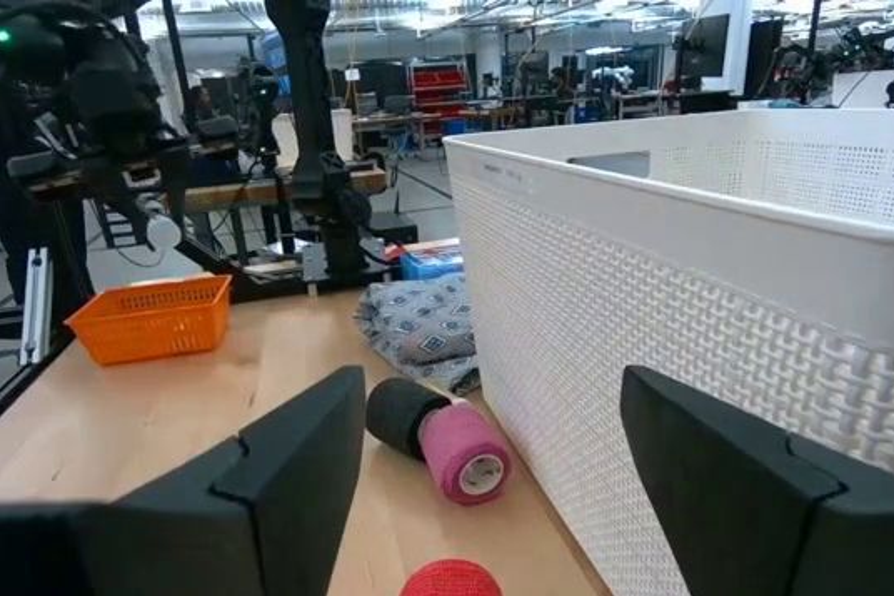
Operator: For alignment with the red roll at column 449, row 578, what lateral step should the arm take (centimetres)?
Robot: left 1.2 centimetres
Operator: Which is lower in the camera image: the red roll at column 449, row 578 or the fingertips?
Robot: the red roll at column 449, row 578
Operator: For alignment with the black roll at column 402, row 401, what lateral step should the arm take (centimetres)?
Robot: left 4.7 centimetres
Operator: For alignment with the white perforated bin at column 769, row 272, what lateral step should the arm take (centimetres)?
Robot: right 6.6 centimetres
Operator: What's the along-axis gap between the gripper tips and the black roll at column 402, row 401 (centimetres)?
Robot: about 24.8 centimetres
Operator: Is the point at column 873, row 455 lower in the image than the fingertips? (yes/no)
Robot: yes
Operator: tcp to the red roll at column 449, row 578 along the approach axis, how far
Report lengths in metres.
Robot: about 0.085 metres
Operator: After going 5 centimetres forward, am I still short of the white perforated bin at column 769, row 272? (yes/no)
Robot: no
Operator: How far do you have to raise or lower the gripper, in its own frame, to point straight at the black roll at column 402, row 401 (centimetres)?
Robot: down 15.2 centimetres
